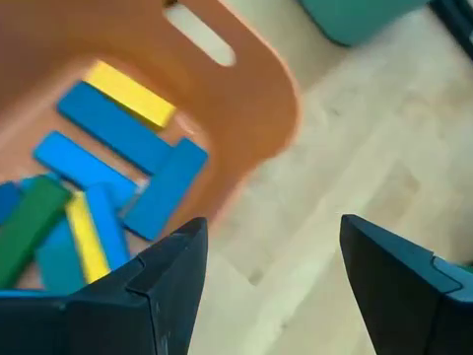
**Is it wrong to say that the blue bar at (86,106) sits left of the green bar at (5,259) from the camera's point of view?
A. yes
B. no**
A. yes

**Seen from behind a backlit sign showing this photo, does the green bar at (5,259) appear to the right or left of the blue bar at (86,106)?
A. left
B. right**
B. right

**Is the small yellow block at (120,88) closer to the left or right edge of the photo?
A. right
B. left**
B. left

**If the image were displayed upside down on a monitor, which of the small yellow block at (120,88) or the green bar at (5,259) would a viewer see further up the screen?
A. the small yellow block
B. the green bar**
B. the green bar

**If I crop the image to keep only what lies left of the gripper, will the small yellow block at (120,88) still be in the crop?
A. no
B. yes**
B. yes

